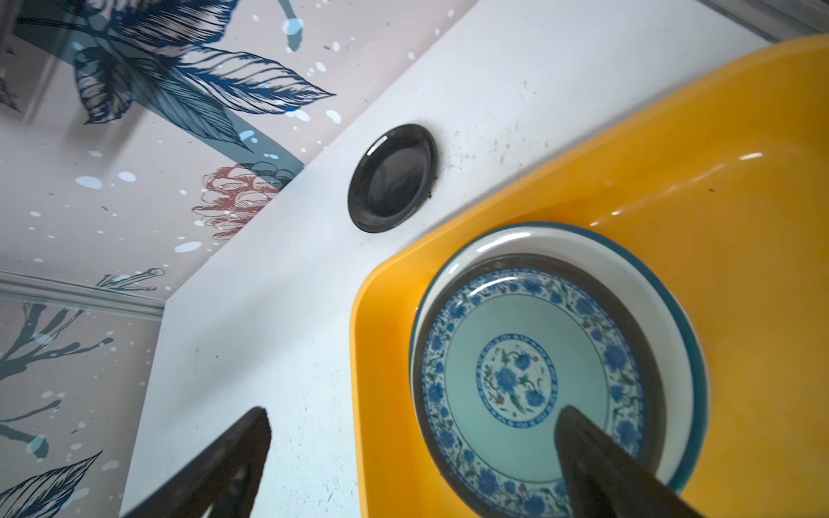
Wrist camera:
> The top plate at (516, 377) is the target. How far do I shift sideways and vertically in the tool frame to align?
right 7.0 cm; down 6.7 cm
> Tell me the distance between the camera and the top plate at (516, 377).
19.2 cm
